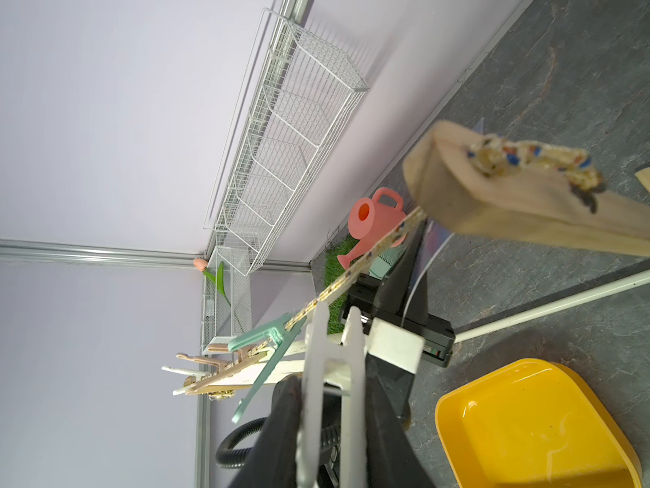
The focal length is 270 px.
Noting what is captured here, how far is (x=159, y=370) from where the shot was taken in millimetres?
772

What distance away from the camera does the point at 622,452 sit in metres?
0.31

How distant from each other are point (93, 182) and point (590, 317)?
0.96 m

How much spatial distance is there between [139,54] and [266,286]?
732mm

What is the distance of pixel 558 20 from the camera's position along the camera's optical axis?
436 mm

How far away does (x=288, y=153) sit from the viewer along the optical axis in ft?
2.19

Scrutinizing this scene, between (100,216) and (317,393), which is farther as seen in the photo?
(100,216)

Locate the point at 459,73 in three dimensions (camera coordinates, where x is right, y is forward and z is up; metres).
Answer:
(0.292, 0.583, 0.345)

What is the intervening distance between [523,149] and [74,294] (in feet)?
3.40

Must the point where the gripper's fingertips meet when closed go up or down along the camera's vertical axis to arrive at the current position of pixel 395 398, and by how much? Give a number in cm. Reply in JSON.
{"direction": "down", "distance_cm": 3.5}

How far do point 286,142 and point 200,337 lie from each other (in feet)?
2.02

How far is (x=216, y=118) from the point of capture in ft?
1.84

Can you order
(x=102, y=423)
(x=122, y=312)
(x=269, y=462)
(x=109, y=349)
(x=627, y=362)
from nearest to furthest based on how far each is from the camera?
(x=269, y=462) < (x=627, y=362) < (x=102, y=423) < (x=109, y=349) < (x=122, y=312)

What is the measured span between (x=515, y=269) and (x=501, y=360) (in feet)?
0.48

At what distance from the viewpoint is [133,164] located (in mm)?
613

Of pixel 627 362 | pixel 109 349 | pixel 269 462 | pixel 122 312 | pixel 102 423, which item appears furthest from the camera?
pixel 122 312

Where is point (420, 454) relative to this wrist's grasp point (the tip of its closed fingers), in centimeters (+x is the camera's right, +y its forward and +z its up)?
(20.0, 49.1, -36.7)

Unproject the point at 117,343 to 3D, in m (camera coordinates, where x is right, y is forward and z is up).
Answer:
(-0.567, 0.759, -0.252)

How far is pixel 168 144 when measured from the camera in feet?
1.93

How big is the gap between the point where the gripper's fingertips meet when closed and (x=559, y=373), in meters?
0.47

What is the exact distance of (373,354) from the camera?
16.7 cm

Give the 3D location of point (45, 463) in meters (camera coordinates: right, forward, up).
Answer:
(-0.593, 0.600, -0.434)

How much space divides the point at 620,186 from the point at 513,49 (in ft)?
0.98

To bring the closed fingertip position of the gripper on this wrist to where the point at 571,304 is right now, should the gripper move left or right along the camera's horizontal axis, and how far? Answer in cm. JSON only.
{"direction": "right", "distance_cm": 34.9}

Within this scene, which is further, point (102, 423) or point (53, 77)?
point (102, 423)

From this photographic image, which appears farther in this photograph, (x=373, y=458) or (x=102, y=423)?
(x=102, y=423)

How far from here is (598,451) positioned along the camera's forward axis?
35.8cm
